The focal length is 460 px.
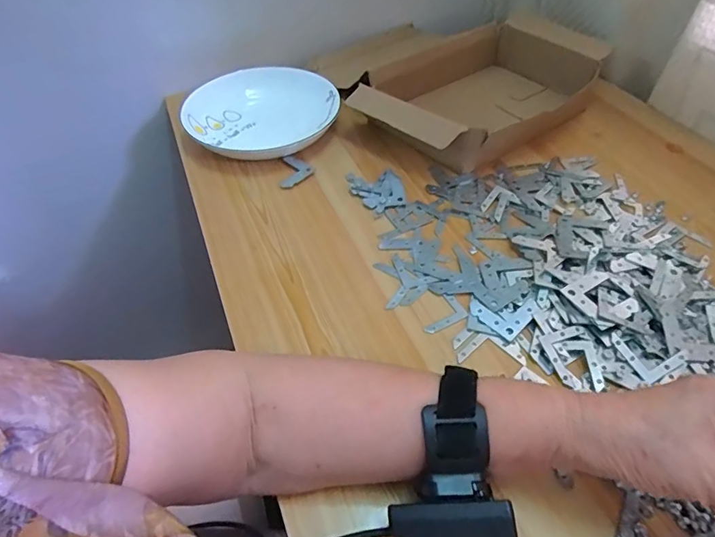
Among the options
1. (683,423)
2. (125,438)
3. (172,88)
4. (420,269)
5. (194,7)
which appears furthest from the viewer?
(172,88)

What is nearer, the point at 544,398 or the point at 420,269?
the point at 544,398

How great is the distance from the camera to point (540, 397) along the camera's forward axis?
26.2 cm

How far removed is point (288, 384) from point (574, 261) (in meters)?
0.293

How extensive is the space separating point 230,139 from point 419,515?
20.12 inches

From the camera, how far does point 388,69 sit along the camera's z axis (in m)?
0.607

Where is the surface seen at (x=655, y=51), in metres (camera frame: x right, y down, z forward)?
(0.407, -0.297, 0.630)

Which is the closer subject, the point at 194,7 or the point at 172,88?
the point at 194,7

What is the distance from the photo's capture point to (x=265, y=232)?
471mm

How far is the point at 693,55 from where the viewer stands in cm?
55.4

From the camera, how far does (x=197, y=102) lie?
2.067 feet

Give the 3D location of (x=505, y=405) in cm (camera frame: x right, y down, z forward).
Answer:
(8.3, 7.6, 26.3)

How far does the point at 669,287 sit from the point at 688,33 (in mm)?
350

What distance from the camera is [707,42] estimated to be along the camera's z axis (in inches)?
20.93

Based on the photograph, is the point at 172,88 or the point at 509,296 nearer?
the point at 509,296

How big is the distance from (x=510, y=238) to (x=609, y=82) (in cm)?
38.2

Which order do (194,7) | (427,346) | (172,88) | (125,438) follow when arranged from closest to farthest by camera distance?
(125,438) → (427,346) → (194,7) → (172,88)

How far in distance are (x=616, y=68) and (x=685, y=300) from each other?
1.346 feet

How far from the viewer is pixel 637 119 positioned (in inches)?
24.66

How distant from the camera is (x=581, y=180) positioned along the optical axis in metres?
0.525

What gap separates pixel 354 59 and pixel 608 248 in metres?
0.538

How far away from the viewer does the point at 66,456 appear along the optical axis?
0.183 m

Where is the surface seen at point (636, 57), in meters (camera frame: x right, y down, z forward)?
(0.388, -0.294, 0.641)
